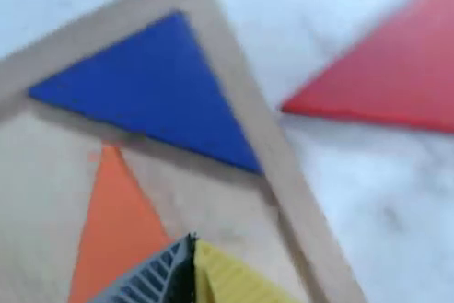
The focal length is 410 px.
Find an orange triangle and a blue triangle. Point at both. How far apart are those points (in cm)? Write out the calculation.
Orange triangle: at (114, 228), depth ~ 11.9 cm
Blue triangle: at (150, 88), depth ~ 11.3 cm
Offset across the image ~ 4.0 cm
Depth offset = 11.9 - 11.3 = 0.6 cm
Distance = sqrt(offset across the image**2 + depth offset**2) = sqrt(4.0**2 + 0.6**2) = 4.0 cm
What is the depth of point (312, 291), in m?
0.12
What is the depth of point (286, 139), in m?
0.11
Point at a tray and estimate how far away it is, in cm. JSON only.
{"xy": [294, 187], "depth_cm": 11.4}
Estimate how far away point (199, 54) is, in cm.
11.2
